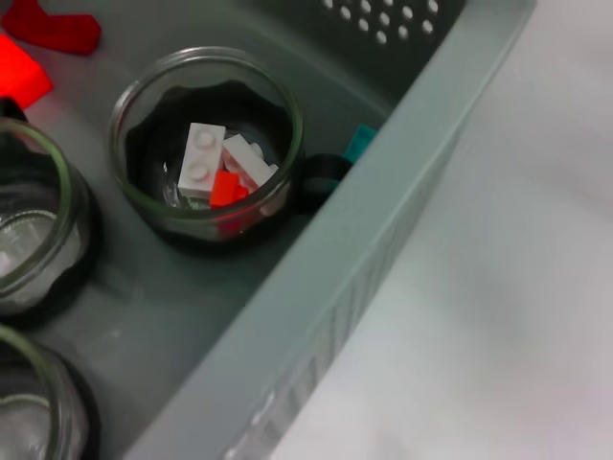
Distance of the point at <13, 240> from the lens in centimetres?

around 25.2 cm

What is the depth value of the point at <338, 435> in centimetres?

around 22.6 cm

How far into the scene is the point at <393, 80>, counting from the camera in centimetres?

around 27.1 cm

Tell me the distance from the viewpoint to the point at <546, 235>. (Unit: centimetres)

around 25.5 cm

